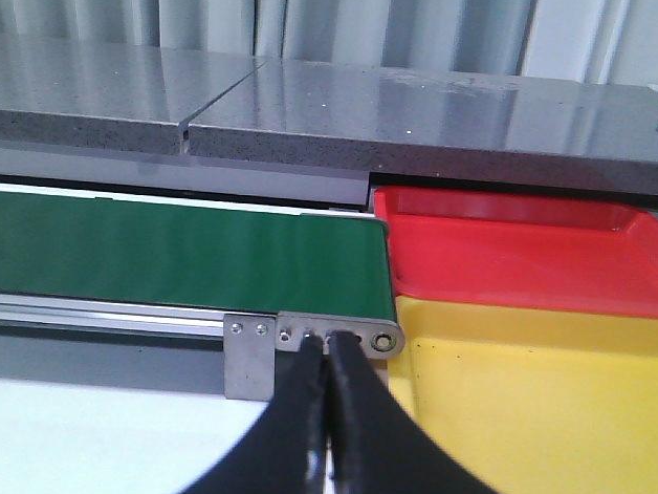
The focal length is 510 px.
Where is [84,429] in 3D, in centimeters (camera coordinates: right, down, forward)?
(-15.0, 11.1, 32.1)

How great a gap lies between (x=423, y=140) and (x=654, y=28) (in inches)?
31.91

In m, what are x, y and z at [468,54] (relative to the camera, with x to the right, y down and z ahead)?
(0.316, -0.435, 1.162)

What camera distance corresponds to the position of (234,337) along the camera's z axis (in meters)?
0.33

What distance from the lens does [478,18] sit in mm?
1127

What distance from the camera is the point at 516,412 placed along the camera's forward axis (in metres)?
0.35

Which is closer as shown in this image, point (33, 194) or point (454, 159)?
point (33, 194)

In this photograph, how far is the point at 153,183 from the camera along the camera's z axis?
0.65m

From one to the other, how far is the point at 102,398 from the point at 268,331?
0.400ft

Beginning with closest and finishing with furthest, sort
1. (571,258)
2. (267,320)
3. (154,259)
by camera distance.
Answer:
(267,320) → (154,259) → (571,258)

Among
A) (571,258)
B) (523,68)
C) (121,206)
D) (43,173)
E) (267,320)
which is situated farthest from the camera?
(523,68)

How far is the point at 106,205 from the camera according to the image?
1.471 feet

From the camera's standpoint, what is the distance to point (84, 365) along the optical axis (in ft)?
1.21

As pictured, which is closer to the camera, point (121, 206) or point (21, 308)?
point (21, 308)

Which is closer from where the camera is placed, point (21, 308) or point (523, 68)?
point (21, 308)

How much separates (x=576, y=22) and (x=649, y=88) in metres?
0.20

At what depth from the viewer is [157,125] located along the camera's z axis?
59.9cm

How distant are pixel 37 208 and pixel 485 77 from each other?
0.92 meters

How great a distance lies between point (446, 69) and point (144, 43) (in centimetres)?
69.4

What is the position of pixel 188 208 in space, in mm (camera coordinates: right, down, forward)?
(-124, -34, 452)

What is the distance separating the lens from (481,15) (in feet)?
3.69

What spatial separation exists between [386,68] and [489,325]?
2.660 ft

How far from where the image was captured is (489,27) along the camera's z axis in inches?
44.56
